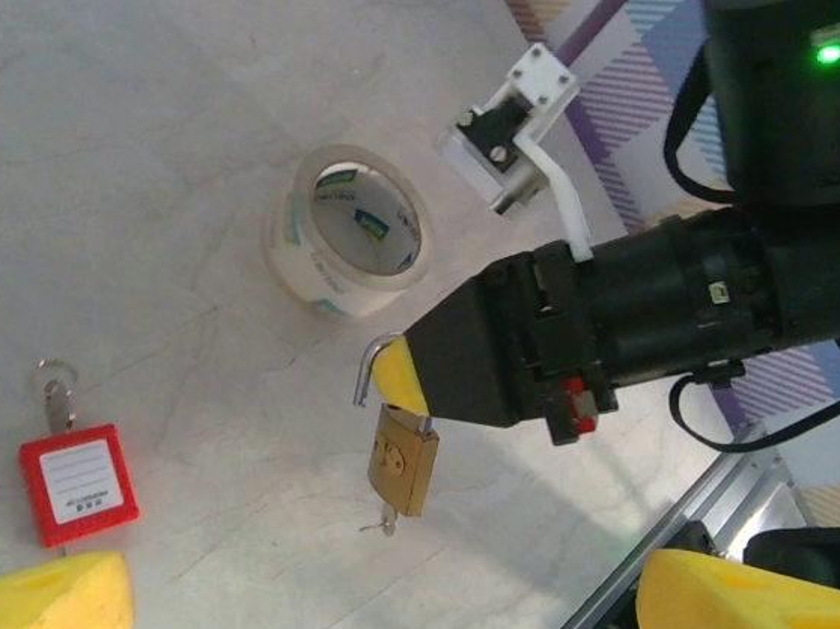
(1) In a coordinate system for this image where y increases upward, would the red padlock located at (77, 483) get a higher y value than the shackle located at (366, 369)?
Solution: no
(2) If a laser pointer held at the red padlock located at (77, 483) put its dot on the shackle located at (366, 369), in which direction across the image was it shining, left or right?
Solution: right
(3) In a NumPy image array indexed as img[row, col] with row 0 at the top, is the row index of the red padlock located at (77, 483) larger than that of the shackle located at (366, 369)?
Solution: yes
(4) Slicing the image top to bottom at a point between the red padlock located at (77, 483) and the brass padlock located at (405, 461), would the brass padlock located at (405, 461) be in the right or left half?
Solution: right
